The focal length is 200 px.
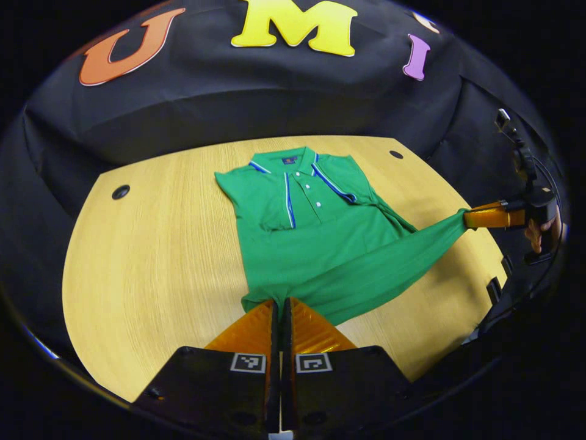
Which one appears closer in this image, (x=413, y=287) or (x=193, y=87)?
(x=413, y=287)

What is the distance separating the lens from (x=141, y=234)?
265mm

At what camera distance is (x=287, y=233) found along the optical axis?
300mm

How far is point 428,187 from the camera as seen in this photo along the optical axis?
47.1cm

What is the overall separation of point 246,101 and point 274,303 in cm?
51.7

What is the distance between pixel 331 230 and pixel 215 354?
0.908ft

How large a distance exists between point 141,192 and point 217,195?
0.644ft

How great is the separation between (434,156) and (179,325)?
3.784ft

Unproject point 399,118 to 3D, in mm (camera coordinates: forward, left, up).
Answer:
(588, -425, 456)

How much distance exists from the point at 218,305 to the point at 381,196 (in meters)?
0.391

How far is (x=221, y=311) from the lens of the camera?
20.6cm

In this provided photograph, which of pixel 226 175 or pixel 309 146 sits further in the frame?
pixel 309 146

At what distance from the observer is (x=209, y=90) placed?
34.8 centimetres

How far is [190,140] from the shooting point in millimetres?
449

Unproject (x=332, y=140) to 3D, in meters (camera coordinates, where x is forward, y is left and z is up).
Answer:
(0.572, -0.128, 0.291)

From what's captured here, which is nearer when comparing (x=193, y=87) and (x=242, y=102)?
(x=193, y=87)

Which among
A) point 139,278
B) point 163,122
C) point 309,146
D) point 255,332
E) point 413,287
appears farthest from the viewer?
point 309,146

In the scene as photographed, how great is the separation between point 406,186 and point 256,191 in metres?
0.381

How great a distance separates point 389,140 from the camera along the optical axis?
0.662m

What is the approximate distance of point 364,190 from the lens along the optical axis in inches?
15.43

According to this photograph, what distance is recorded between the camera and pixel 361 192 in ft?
1.263

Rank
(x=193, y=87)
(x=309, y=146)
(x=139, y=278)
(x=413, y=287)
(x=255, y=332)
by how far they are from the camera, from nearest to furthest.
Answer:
(x=255, y=332)
(x=139, y=278)
(x=413, y=287)
(x=193, y=87)
(x=309, y=146)

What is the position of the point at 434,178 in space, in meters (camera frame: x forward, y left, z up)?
(0.517, -0.479, 0.159)
